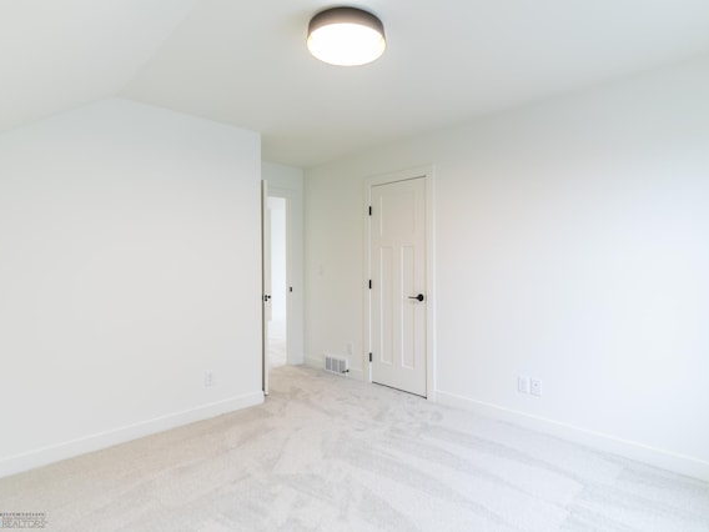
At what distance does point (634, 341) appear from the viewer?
2437 millimetres

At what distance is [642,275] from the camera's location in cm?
241

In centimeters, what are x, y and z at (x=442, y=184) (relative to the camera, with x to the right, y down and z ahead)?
(80, -73, 348)

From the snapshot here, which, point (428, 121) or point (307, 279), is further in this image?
point (307, 279)

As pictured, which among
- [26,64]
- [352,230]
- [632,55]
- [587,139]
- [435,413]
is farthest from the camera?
[352,230]

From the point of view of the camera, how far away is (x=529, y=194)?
2.93 meters

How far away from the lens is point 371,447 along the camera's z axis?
2652mm

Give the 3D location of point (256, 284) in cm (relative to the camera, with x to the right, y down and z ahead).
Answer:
(-89, 17, 363)

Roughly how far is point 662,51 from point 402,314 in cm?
272

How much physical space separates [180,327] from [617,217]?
3.28m

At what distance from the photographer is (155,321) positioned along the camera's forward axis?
9.99 ft

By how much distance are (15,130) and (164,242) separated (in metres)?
1.07

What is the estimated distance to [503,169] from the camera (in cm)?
308

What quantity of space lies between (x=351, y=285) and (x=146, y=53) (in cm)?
279

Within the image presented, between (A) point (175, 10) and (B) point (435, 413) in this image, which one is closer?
(A) point (175, 10)

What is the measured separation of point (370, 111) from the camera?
3060 mm

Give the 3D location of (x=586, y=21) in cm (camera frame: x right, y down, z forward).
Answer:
(115, -121, 190)

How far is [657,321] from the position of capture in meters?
2.35

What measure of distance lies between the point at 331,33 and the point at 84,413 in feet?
9.24

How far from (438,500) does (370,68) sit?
8.15 ft

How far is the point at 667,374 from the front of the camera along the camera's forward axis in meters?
2.31

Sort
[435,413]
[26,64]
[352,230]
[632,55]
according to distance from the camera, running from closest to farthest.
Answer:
[26,64]
[632,55]
[435,413]
[352,230]

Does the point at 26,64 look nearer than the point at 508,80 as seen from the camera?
Yes
